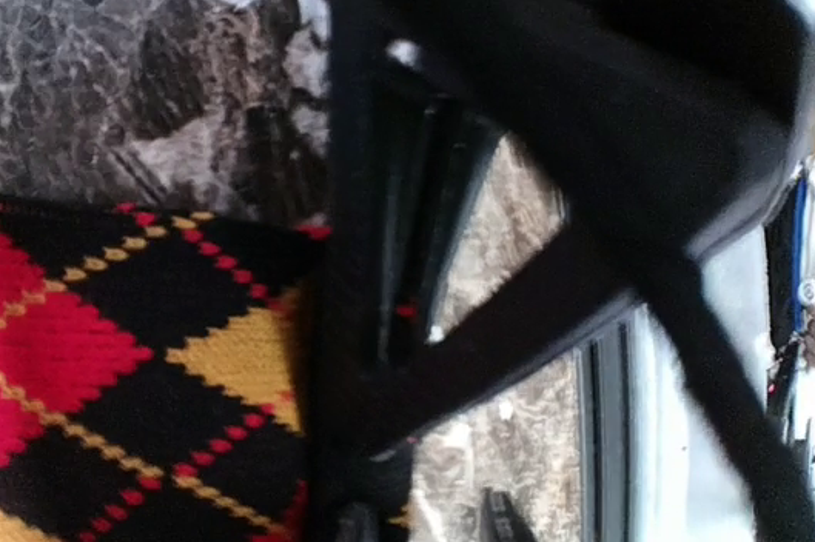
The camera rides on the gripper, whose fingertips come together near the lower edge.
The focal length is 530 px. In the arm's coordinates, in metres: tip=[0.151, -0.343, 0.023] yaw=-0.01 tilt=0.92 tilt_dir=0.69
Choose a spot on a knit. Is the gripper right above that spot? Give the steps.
Knit: pixel (119, 434)
Where the gripper would land: (369, 495)
Offset right in the picture ≈ -0.053 m
Offset up in the picture ≈ 0.021 m
Picture right, in the arm's axes = (cos(yaw), sin(yaw)) = (cos(-0.01), sin(-0.01)) = (1.000, -0.010)
Picture up, in the arm's axes = (-sin(yaw), cos(yaw)) = (0.010, 1.000)
Move = offset right · picture right + offset up · picture up = -0.053 · (1.000, -0.010) + 0.021 · (0.010, 1.000) = (-0.053, 0.022) m
Target = tip + move = (0.151, -0.343) + (-0.053, 0.022) = (0.098, -0.321) m
Length of the move = √((-0.053)² + 0.022²) = 0.057 m
Lined up (within 0.02 m)? 0.057 ≥ 0.02, so no
